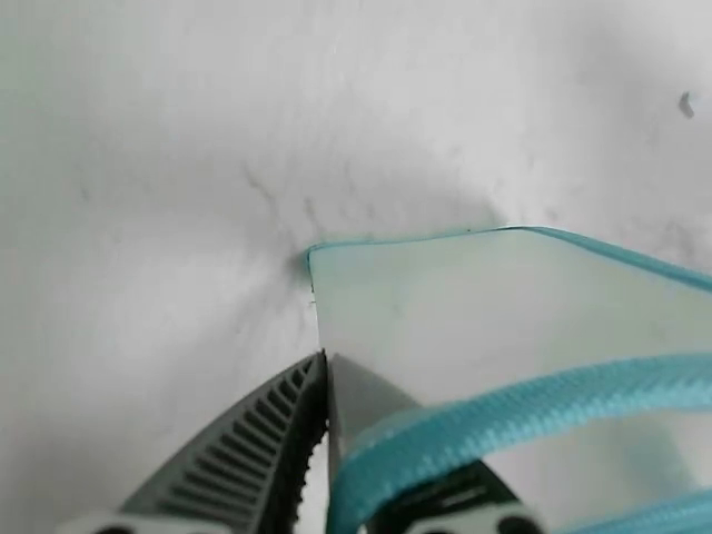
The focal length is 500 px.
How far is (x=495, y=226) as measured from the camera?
0.897ft

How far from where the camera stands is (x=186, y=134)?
28.1cm

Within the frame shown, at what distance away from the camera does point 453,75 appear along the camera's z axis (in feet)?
0.93

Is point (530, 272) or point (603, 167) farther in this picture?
point (603, 167)

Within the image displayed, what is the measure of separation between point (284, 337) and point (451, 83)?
169 millimetres

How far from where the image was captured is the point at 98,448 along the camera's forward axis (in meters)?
0.27

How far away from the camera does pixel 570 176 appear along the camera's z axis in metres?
0.28

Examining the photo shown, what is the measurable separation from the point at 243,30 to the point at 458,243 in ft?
0.57

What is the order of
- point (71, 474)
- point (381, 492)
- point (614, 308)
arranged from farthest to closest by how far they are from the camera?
point (71, 474)
point (614, 308)
point (381, 492)

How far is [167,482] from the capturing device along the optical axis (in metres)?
0.07

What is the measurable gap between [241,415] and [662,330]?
176 mm

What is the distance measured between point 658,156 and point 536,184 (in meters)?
0.07

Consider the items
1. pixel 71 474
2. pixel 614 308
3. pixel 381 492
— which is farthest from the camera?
pixel 71 474

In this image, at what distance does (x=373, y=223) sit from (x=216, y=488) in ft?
0.72

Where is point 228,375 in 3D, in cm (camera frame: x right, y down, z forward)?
(-6.8, 5.7, 27.0)

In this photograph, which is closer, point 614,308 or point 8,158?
point 614,308

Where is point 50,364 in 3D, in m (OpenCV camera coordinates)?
(-0.164, 0.051, 0.271)

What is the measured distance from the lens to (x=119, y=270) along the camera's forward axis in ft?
0.90

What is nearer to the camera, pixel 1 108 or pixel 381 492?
pixel 381 492

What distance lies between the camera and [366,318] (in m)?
0.19

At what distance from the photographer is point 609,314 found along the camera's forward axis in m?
0.20

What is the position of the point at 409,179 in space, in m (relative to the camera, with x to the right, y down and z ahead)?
(0.030, -0.050, 0.278)

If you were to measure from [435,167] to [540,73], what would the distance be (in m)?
0.08
